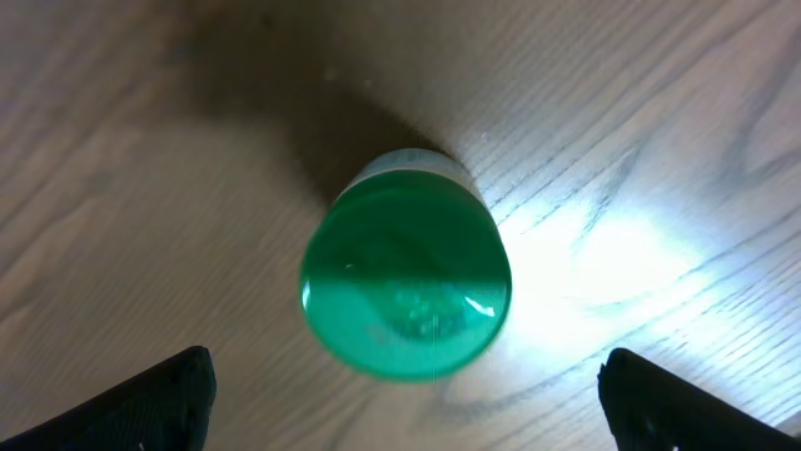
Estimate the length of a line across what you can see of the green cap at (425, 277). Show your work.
Actual size ≈ 6.4 cm
Endpoints: (325, 217), (503, 324)
Size in pixels = √((503 - 325)² + (324 - 217)²) = 208 px
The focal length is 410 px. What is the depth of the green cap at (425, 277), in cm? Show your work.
Depth = focal length × actual size / size in pixels = 410 × 6.4 / 208 = 12.6 cm
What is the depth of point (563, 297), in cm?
21.2
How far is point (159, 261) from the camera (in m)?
0.218
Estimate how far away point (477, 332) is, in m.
0.124
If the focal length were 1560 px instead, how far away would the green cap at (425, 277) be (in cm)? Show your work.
Depth = focal length × actual size / size in pixels = 1560 × 6.4 / 208 = 48.0 cm
